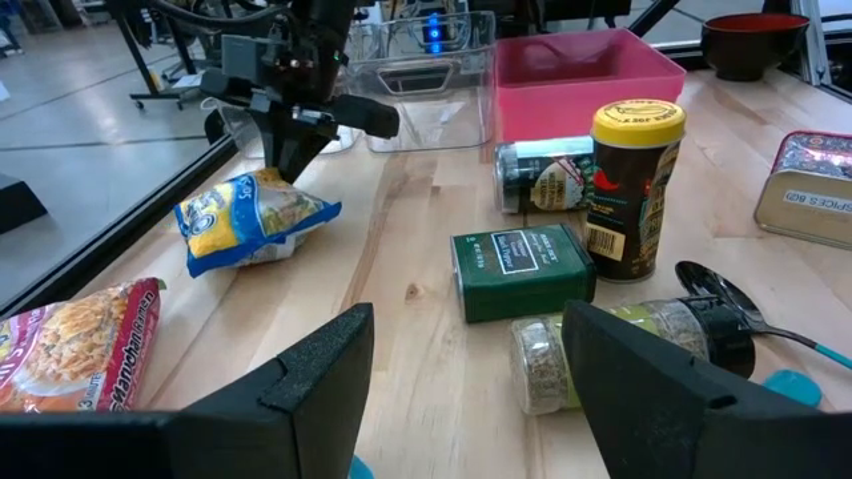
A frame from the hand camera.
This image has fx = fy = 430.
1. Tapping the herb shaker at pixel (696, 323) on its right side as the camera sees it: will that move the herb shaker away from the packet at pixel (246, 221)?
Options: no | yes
no
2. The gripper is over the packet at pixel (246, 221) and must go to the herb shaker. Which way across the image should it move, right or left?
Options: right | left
right
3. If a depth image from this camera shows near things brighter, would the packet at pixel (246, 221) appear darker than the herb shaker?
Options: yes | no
yes
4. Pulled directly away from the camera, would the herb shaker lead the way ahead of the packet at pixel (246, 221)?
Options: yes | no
no
